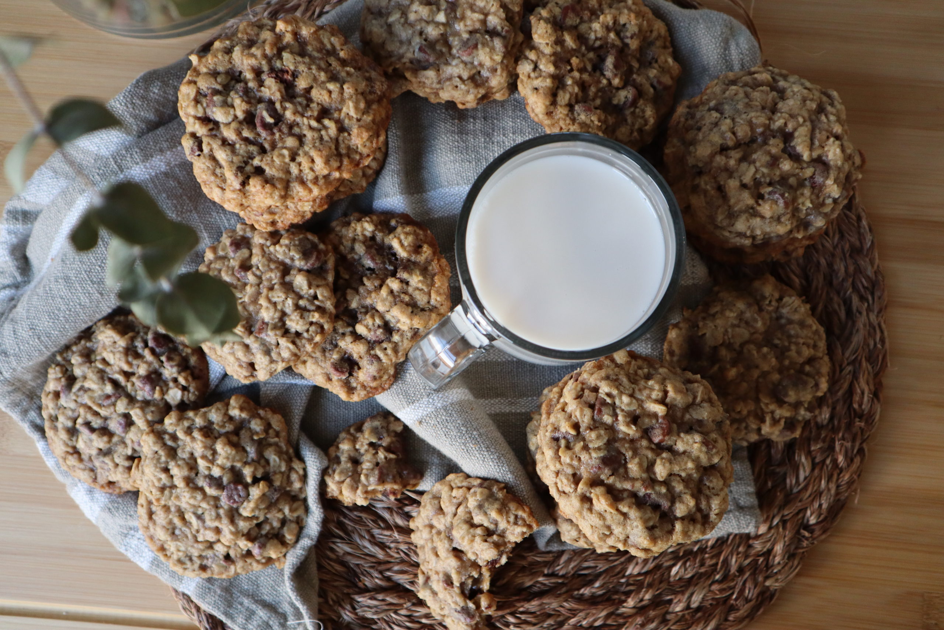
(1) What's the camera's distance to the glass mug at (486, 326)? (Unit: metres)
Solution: 0.263
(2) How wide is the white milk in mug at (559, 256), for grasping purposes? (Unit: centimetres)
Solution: 8.5
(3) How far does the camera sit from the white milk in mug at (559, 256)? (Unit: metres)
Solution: 0.265
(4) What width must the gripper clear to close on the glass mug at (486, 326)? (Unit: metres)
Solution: 0.085
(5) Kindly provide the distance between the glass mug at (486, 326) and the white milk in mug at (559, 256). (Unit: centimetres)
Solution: 2.8
